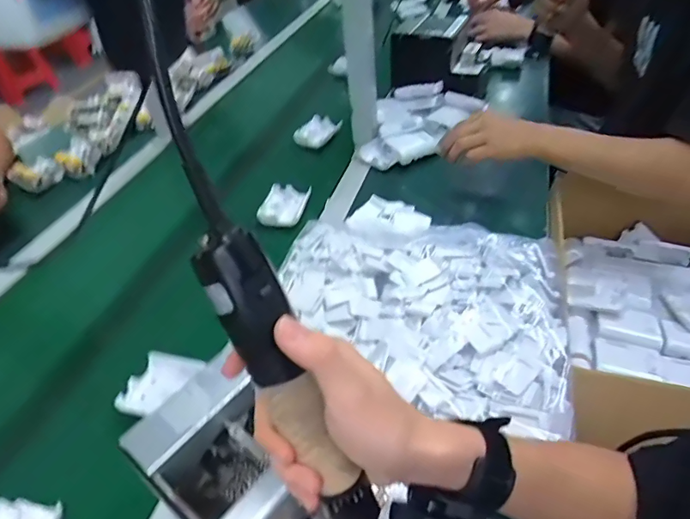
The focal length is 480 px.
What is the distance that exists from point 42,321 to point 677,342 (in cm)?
86.7

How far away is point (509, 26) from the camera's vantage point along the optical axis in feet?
3.854

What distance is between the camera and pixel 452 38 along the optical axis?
2.904 feet

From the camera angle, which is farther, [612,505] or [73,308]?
[73,308]

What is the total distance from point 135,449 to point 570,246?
0.687 m

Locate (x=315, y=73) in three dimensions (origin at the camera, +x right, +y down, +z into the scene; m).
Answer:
(-0.078, -0.490, 1.266)

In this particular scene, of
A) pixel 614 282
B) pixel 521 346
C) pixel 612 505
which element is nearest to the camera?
pixel 612 505

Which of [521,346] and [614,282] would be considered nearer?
[521,346]

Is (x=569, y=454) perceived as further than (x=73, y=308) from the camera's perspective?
No

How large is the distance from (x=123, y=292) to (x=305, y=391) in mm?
516

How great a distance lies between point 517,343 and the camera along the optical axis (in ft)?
1.618

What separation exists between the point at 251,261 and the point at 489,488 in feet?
0.674

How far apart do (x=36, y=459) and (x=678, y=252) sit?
1.000 metres

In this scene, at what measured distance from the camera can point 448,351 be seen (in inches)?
19.53

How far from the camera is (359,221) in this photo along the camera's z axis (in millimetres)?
706

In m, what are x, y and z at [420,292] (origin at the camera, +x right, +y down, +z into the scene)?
(0.092, 0.040, 0.587)

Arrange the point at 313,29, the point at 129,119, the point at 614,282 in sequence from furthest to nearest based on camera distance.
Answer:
the point at 313,29 > the point at 129,119 > the point at 614,282

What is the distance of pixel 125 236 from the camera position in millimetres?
679

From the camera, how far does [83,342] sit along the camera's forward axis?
0.674m

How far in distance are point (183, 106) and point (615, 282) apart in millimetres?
925

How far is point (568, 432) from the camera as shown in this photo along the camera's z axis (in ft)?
1.390

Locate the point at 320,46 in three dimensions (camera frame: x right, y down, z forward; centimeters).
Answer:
(-6.0, -52.4, 118.4)

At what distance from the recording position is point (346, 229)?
699mm
